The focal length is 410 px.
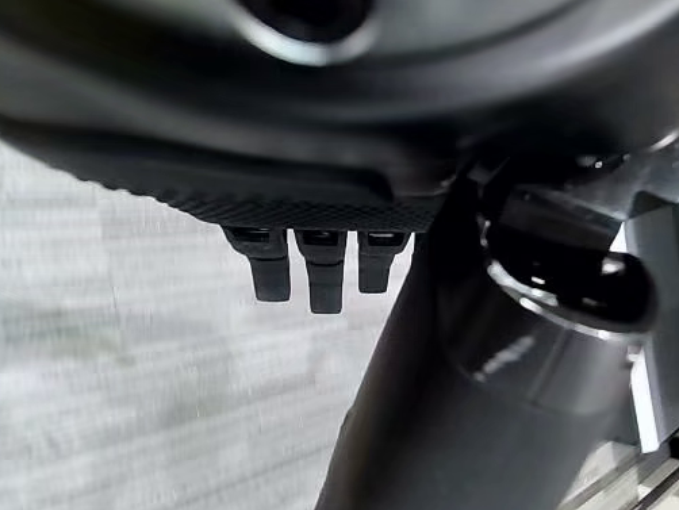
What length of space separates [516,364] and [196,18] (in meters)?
0.074

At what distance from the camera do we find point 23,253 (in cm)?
52.8

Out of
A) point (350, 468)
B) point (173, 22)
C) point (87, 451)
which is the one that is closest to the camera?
point (173, 22)

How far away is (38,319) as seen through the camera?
53.1 centimetres

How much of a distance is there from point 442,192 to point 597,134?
2.7 centimetres

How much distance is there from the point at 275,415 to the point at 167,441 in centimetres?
14.7

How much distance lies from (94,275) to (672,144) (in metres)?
0.611

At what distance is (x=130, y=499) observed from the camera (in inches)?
21.45

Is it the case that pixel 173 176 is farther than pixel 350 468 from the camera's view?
No

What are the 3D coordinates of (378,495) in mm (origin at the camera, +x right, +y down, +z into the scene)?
(9, 58, 95)

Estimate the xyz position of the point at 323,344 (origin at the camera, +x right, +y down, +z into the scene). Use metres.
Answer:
(-0.024, 0.148, 0.675)

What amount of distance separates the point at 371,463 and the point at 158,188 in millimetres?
77

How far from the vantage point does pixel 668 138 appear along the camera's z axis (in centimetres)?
6.3

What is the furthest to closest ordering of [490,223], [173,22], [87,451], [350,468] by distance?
[87,451], [350,468], [490,223], [173,22]

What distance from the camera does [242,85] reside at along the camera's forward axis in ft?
0.201

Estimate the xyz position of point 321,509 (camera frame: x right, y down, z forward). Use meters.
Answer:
(-0.005, 0.075, 0.118)

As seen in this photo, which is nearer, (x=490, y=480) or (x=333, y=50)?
(x=333, y=50)

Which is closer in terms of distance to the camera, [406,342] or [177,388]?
[406,342]

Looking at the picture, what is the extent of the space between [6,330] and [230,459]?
0.318 metres

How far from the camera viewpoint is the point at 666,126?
0.061 m

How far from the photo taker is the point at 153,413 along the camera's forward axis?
567mm

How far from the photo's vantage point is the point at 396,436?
0.093 metres

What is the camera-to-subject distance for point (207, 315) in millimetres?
601
